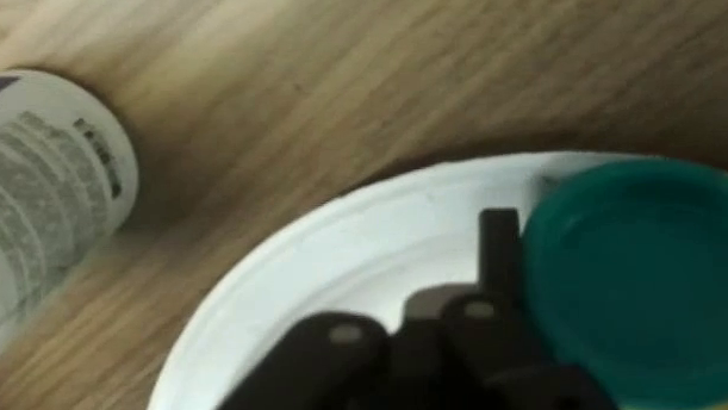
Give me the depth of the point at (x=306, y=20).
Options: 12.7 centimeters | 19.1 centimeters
19.1 centimeters
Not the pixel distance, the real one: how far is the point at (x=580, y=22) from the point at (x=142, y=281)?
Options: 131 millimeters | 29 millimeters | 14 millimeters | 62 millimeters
131 millimeters
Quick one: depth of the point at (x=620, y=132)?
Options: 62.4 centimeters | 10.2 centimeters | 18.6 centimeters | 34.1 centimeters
18.6 centimeters
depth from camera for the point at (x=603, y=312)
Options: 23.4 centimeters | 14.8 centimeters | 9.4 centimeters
14.8 centimeters
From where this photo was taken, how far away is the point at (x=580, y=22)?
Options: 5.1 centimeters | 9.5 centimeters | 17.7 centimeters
17.7 centimeters
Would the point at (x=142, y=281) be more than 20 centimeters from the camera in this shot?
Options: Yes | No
Yes
